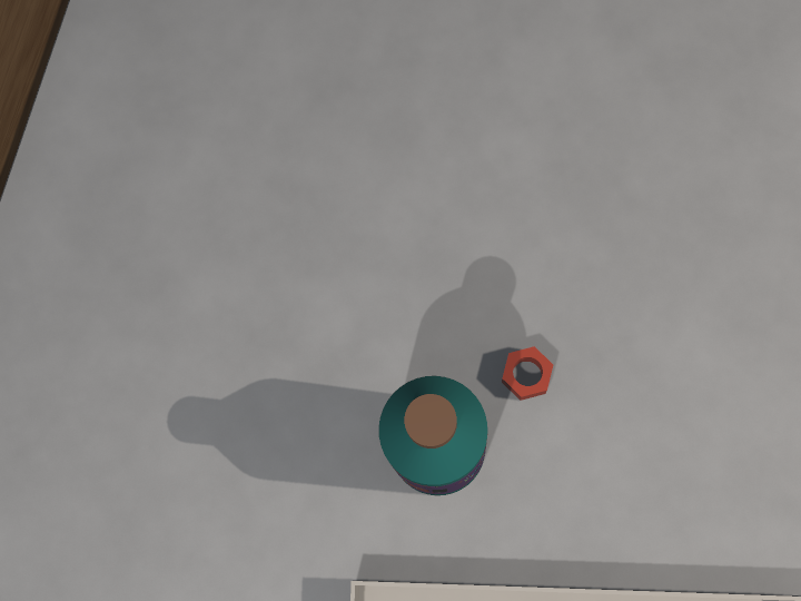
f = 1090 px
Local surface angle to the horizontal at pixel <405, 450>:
55°
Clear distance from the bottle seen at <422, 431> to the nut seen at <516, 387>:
3.1 centimeters
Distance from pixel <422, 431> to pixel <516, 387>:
15.1 centimeters
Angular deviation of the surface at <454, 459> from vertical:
35°
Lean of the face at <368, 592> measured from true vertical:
90°
